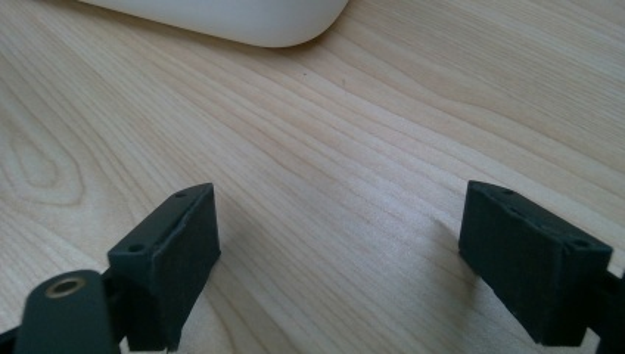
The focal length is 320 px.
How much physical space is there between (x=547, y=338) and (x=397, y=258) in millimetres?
46

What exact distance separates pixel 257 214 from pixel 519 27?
0.159m

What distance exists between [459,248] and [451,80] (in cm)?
7.8

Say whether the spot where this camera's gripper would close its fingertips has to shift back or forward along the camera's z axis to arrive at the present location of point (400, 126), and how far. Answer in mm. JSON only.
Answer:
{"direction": "forward", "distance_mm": 19}

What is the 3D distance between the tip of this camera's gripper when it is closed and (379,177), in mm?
19

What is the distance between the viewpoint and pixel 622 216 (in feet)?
0.369

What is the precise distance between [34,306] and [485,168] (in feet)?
0.437

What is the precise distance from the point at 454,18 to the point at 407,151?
88mm

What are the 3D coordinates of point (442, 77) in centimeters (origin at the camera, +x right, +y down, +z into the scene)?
(5.9, -4.5, 14.4)

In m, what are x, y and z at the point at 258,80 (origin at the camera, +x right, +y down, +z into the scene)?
(-0.024, -0.043, 0.142)

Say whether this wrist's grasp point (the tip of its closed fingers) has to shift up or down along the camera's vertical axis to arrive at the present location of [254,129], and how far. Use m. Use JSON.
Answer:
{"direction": "up", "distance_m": 0.026}

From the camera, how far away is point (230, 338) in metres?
0.094

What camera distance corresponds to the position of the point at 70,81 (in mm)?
140

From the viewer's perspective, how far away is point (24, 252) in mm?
104

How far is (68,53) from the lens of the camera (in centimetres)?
14.8

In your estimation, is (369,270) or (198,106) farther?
(198,106)

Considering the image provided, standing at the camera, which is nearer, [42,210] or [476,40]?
[42,210]

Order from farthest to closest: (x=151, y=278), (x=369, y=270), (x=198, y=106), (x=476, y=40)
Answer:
1. (x=476, y=40)
2. (x=198, y=106)
3. (x=369, y=270)
4. (x=151, y=278)

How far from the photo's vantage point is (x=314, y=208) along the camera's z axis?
0.113 metres

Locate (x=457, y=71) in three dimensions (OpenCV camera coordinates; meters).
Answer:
(0.067, -0.048, 0.146)

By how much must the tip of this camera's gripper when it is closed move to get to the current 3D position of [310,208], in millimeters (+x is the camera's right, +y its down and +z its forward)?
(-9, 5, 1)

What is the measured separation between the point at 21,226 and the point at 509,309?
0.487ft

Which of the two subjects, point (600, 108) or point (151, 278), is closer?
point (151, 278)

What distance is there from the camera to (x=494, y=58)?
0.150m

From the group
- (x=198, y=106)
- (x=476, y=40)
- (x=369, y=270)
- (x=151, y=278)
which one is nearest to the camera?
(x=151, y=278)

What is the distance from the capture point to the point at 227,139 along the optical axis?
0.127 m

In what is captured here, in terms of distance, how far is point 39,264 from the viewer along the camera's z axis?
10.2 centimetres
